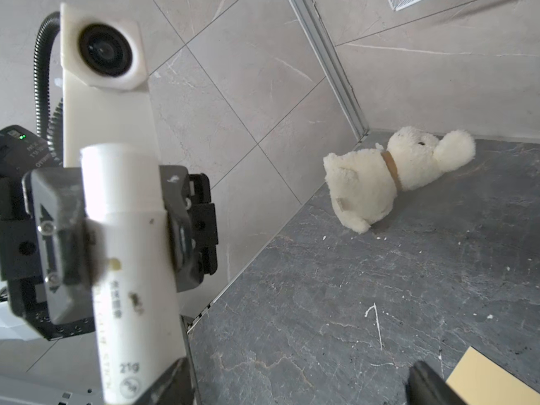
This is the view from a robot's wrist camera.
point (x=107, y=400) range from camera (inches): 3
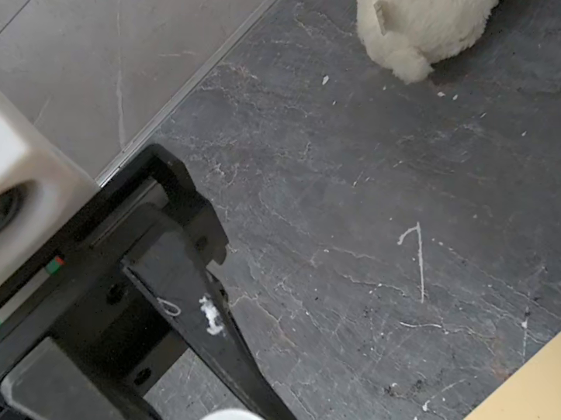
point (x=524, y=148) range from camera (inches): 18
